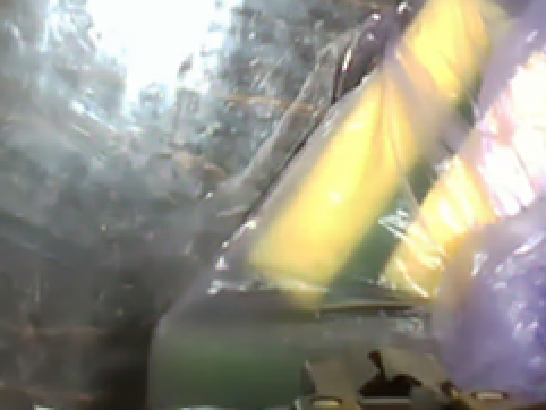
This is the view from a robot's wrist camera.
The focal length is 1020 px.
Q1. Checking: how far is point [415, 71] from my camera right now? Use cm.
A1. around 28.4cm

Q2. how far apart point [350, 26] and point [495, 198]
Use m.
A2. around 0.120m

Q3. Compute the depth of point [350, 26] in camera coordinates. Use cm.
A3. around 36.2cm

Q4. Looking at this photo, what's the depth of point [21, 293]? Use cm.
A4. around 35.2cm

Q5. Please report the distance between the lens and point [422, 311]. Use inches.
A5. around 10.4in

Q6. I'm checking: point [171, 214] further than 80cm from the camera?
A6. no

